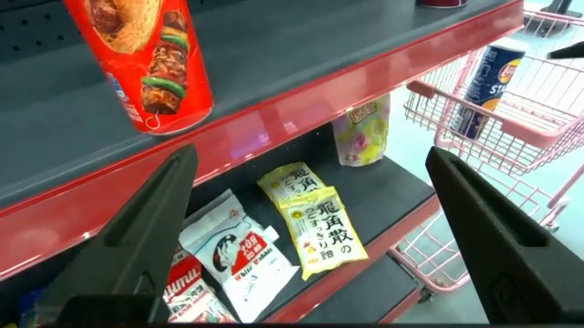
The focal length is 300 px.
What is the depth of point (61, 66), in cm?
35.5
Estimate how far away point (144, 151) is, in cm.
21.7
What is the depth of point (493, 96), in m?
0.612
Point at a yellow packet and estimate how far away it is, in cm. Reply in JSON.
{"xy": [325, 238], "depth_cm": 60.6}
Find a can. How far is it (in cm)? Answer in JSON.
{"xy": [137, 31], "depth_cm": 17.7}
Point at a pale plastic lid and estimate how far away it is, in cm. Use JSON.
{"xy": [507, 46], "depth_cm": 56.2}
